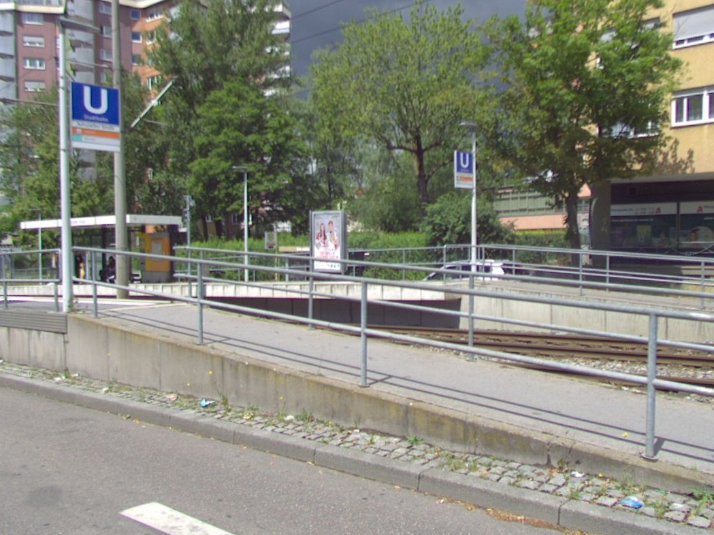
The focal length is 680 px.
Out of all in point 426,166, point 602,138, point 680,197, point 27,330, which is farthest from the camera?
point 426,166

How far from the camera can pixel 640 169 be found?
904 inches

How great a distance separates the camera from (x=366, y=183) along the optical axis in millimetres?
56757

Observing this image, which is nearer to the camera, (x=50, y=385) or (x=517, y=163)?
(x=50, y=385)

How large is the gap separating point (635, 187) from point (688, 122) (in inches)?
200

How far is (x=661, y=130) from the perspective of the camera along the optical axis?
82.9 feet

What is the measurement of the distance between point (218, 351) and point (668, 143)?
22.8m

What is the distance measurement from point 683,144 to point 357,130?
15.8 metres

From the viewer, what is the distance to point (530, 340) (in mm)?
13547

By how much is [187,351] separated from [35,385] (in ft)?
8.62

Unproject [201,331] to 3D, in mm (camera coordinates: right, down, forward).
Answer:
(-1705, 675, 7400)

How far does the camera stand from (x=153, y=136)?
4945cm

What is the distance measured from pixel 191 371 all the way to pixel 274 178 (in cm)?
4303

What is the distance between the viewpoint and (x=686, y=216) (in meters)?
28.4

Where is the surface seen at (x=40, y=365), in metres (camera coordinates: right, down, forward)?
(-4.60, 1.39, 9.85)

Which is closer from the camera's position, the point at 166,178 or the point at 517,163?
the point at 517,163

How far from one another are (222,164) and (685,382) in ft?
141

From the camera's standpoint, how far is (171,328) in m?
8.53

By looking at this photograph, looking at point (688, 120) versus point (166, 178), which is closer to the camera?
point (688, 120)

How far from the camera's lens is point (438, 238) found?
30.2 m

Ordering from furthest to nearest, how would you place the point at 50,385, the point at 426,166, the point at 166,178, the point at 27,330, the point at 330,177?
the point at 330,177 → the point at 166,178 → the point at 426,166 → the point at 27,330 → the point at 50,385

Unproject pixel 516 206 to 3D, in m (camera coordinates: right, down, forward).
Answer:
(15.36, -5.71, 65.61)

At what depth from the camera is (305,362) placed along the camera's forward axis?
665 cm
